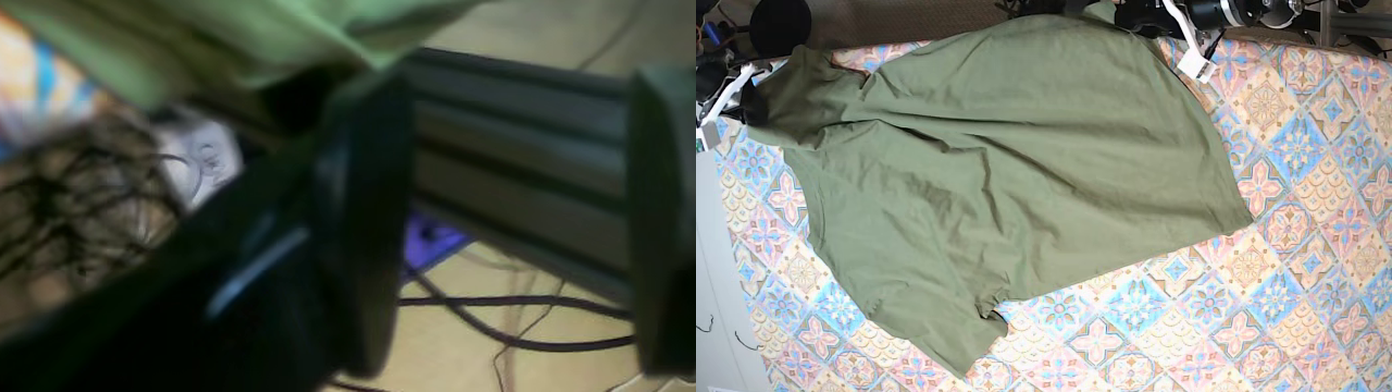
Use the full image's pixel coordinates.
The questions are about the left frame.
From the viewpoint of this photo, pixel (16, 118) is 4.4 in away.
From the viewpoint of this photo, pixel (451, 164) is 12.0 in away.
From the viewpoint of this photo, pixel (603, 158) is 8.9 in away.
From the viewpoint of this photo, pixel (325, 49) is 5.2 in away.
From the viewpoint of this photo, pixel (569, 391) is 58.1 in away.
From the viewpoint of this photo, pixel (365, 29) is 5.7 in away.
